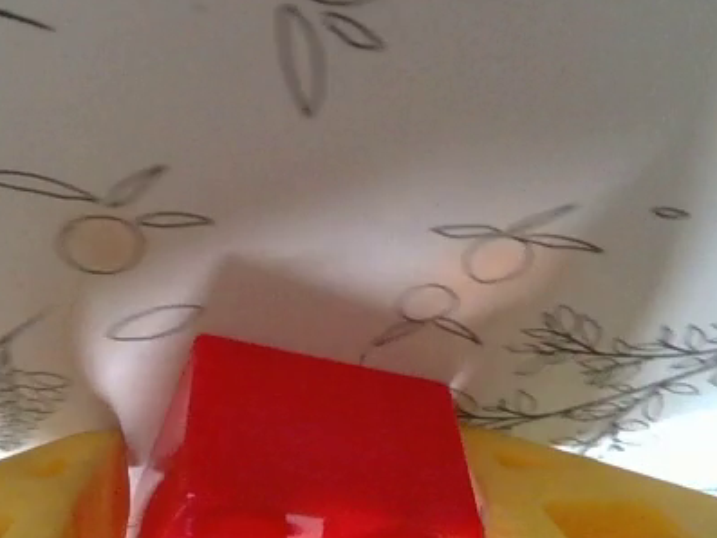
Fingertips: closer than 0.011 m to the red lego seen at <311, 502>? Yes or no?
No
